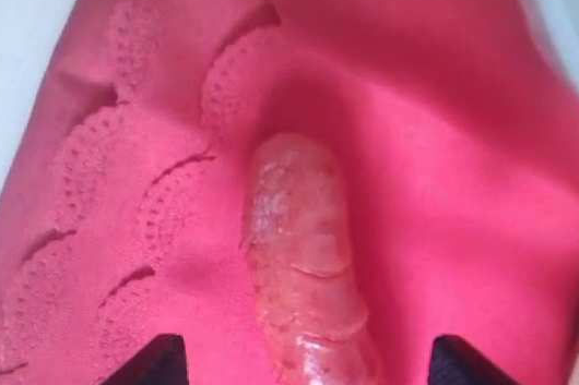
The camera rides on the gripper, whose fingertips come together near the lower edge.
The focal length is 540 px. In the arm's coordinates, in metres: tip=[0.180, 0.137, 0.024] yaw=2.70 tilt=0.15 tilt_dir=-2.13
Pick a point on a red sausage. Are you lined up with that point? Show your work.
Red sausage: pixel (311, 310)
Where the gripper would land: (310, 350)
Gap right in the image ≈ 0.001 m
Gap up in the image ≈ 0.010 m
Image right, in the arm's axes = (cos(yaw), sin(yaw)) = (cos(2.70), sin(2.70)) = (-0.904, 0.427)
Image up, in the arm's axes = (-sin(yaw), cos(yaw)) = (-0.427, -0.904)
Move = gap right × image right + gap up × image up = 0.001 × (-0.904, 0.427) + 0.010 × (-0.427, -0.904) = (-0.005, -0.009) m
Goal = tip + move = (0.180, 0.137) + (-0.005, -0.009) = (0.175, 0.128) m
Length of the move = √((-0.005)² + (-0.009)²) = 0.010 m
Lined up (within 0.02 m)? 0.010 < 0.02, so yes
